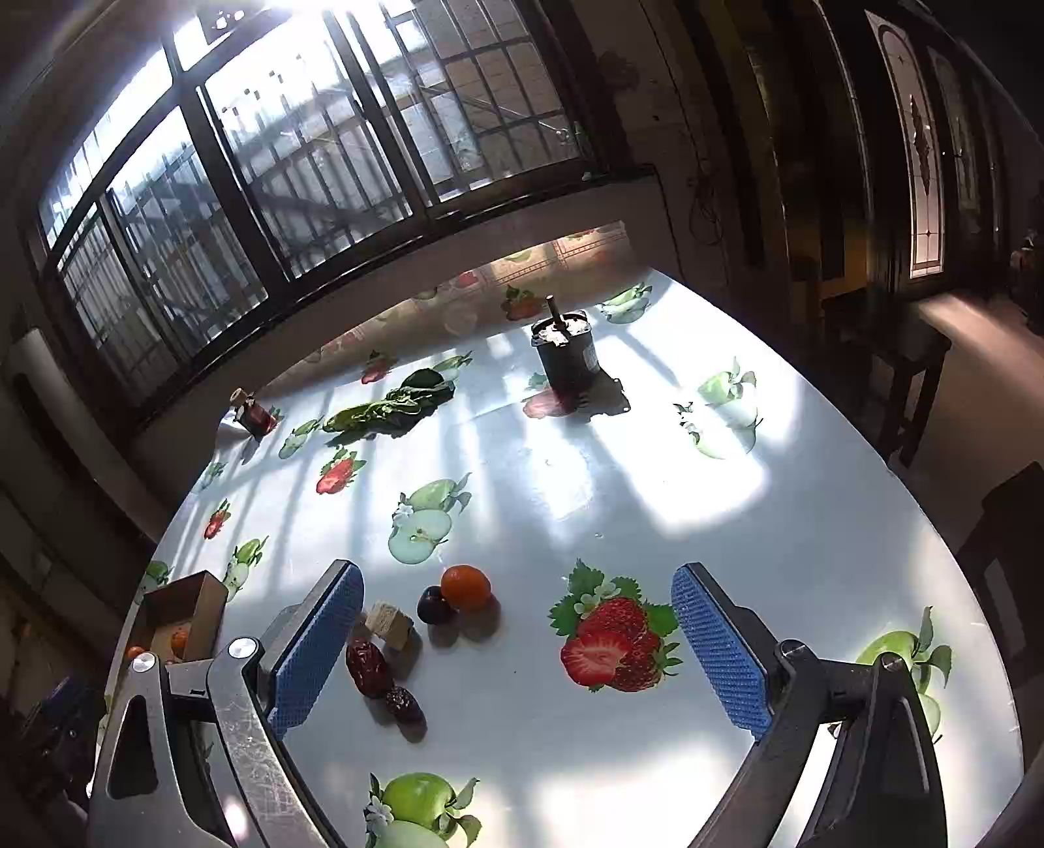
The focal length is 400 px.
Operator: Considering only the image's vertical axis, to reach the black cylindrical can at (567, 354), which way does the small orange at (465, 587) need to move?
(A) down (B) up
Robot: (B)
Operator: To reach the dark plum-like fruit at (432, 608), which vertical direction in the picture must the black cylindrical can at (567, 354) travel?
(A) up (B) down
Robot: (B)
Operator: Given a 0.6in finger opening, is the small orange at (465, 587) narrow enough?
(A) No (B) Yes
Robot: (A)
Operator: Is the black cylindrical can at (567, 354) farther from or closer to the camera than the dark plum-like fruit at (432, 608)? State which.
(A) closer (B) farther
Robot: (B)
Operator: Relative to the camera, is the small orange at (465, 587) closer or farther than the black cylindrical can at (567, 354)?
(A) farther (B) closer
Robot: (B)
